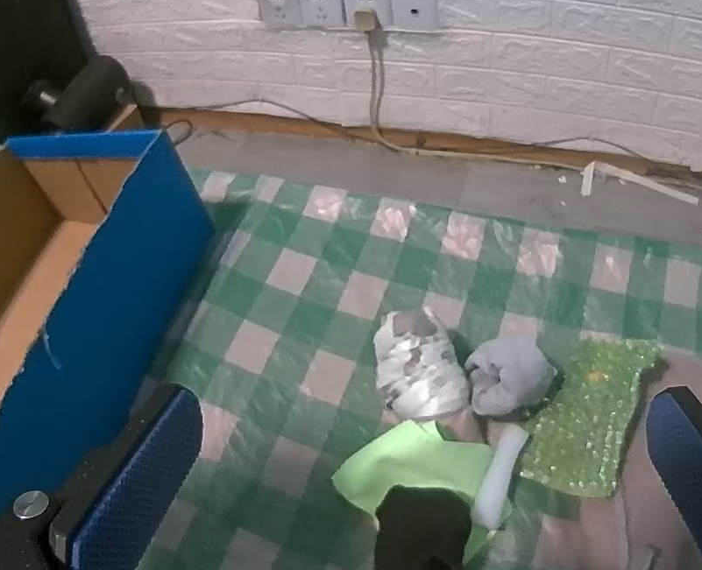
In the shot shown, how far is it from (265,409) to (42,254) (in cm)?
32.0

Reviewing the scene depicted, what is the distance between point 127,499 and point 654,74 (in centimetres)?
93.4

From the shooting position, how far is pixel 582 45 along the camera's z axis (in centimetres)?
75.8

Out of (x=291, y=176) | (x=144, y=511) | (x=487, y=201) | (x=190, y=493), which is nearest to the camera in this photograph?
(x=144, y=511)

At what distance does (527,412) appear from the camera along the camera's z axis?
0.33 metres

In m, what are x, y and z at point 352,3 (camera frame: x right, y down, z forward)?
(-0.008, -0.481, 0.845)

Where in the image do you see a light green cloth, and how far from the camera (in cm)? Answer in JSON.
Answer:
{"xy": [411, 466], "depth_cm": 30.5}

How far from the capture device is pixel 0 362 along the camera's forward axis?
432mm

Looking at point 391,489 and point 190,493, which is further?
point 190,493

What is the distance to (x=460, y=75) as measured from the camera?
0.90 meters

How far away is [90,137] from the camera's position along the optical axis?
410 millimetres

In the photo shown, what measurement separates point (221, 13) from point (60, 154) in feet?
2.13

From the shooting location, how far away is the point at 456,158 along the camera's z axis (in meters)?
1.01

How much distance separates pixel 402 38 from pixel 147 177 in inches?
25.87

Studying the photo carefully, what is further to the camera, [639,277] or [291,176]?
[291,176]

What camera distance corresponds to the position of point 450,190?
0.98 meters

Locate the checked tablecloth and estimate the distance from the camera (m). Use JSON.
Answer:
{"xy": [307, 549], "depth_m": 0.313}

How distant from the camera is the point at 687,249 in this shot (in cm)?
36.8

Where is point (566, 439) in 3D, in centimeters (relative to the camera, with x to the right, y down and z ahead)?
(13.2, 9.9, 31.2)
